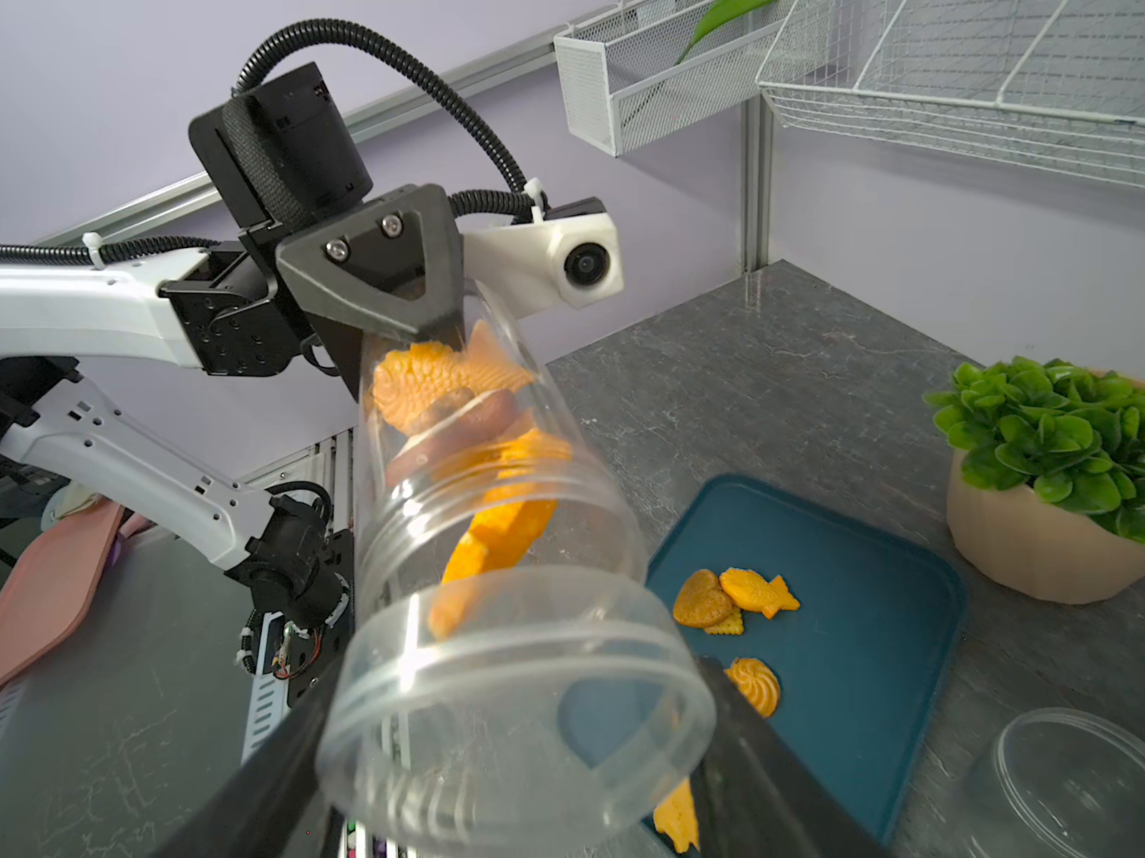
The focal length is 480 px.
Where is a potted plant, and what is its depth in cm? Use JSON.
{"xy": [1071, 505], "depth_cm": 29.4}
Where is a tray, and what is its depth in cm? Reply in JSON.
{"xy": [856, 653], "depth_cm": 38.1}
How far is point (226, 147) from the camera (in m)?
0.200
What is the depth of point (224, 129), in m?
0.197
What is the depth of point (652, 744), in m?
0.086
